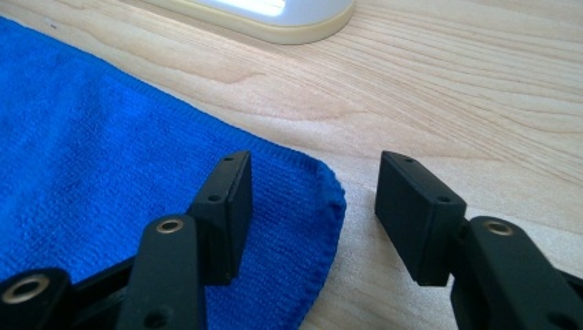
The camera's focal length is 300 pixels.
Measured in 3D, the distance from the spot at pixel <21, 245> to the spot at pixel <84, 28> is 14.2 cm.
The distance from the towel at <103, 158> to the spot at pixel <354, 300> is 11.5 cm.
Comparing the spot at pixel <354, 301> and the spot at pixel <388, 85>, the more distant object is the spot at pixel <388, 85>.
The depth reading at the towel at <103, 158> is 12.7 cm.
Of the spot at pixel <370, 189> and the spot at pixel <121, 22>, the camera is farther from the spot at pixel <121, 22>.
